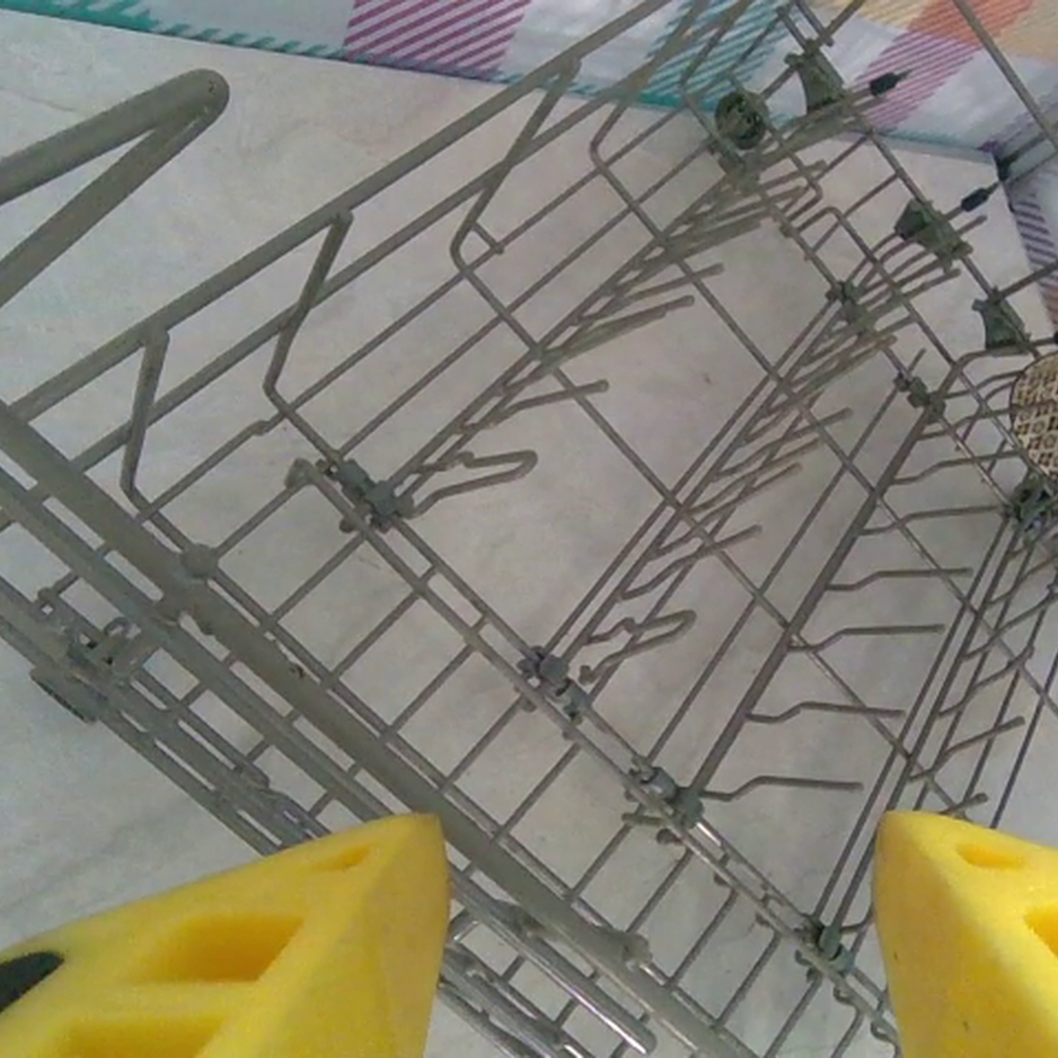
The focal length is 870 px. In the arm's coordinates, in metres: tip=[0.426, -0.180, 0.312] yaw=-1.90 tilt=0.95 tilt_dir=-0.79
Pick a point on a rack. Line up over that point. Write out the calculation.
Rack: at (241, 556)
Where the gripper would land: (499, 859)
Gap right in the image ≈ -0.020 m
Gap up in the image ≈ 0.115 m
Image right, in the arm's axes = (cos(yaw), sin(yaw)) = (cos(-1.90), sin(-1.90)) = (-0.323, -0.946)
Image up, in the arm's axes = (-sin(yaw), cos(yaw)) = (0.946, -0.323)
Move = gap right × image right + gap up × image up = -0.020 × (-0.323, -0.946) + 0.115 × (0.946, -0.323) = (0.115, -0.018) m
Goal = tip + move = (0.426, -0.180) + (0.115, -0.018) = (0.541, -0.198) m
Length of the move = √(0.115² + (-0.018)²) = 0.116 m
Lined up before moving (within 0.02 m)? 0.116 ≥ 0.02, so no
